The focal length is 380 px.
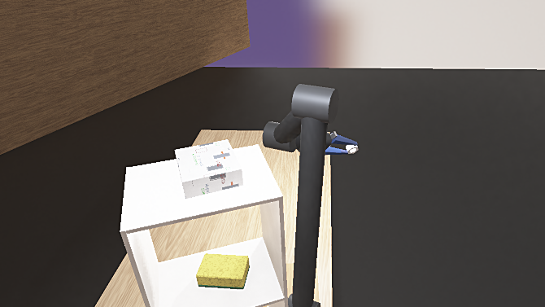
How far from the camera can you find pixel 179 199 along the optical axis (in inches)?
26.32

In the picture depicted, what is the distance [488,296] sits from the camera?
1.934m

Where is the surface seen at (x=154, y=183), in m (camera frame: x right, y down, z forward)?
(-0.212, 0.054, 0.712)

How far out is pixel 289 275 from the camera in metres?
1.176

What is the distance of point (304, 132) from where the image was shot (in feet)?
2.448

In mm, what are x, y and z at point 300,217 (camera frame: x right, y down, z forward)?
(61, 136, 817)

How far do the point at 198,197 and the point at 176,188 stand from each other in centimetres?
5.1

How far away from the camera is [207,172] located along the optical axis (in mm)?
668

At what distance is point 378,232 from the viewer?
7.850 ft

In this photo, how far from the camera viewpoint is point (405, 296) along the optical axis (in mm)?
1981

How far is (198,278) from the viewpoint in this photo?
817 mm

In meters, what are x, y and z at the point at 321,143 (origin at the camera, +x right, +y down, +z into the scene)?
(0.098, -0.019, 0.749)

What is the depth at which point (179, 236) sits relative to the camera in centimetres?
135.9

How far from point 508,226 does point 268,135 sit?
2138 millimetres
